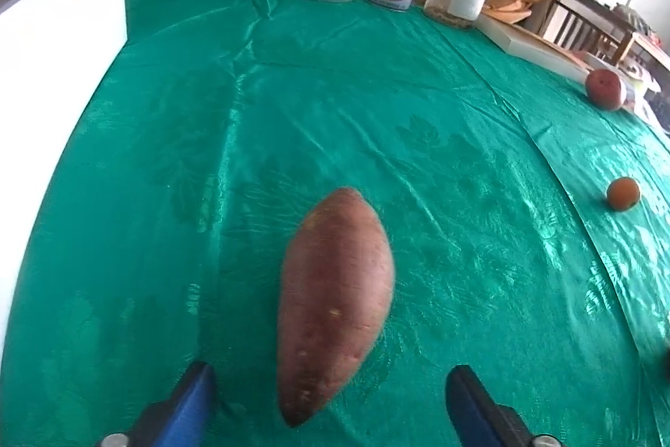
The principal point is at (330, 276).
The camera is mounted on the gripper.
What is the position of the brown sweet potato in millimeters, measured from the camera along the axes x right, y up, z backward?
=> (2, -7, -113)
